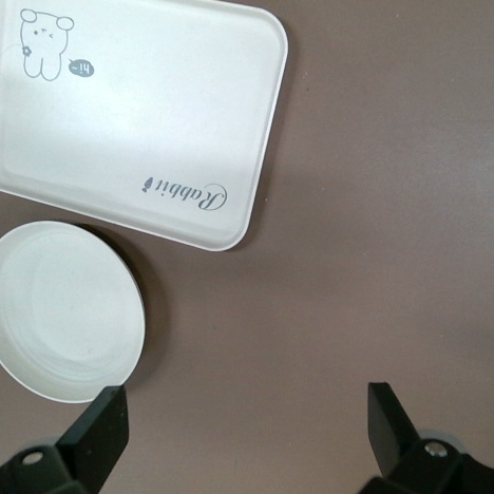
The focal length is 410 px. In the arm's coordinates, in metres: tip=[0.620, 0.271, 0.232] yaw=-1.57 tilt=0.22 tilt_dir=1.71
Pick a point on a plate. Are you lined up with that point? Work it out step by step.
Plate: pixel (128, 98)
Spot straight below the gripper: (313, 270)
Error right in the picture ≈ -0.180 m
Error up in the picture ≈ 0.166 m
Picture right, in the arm's axes = (cos(yaw), sin(yaw)) = (cos(-1.57), sin(-1.57)) = (0.001, -1.000)
Picture up, in the arm's axes = (-sin(yaw), cos(yaw)) = (1.000, 0.001)
Move = error right * picture right + error up * picture up = -0.180 * (0.001, -1.000) + 0.166 * (1.000, 0.001) = (0.166, 0.180) m
Target = tip + move = (0.620, 0.271) + (0.166, 0.180) = (0.786, 0.451) m
Distance to move = sqrt(0.166^2 + 0.180^2) = 0.245 m
Lined up (within 0.02 m)? 0.245 >= 0.02, so no
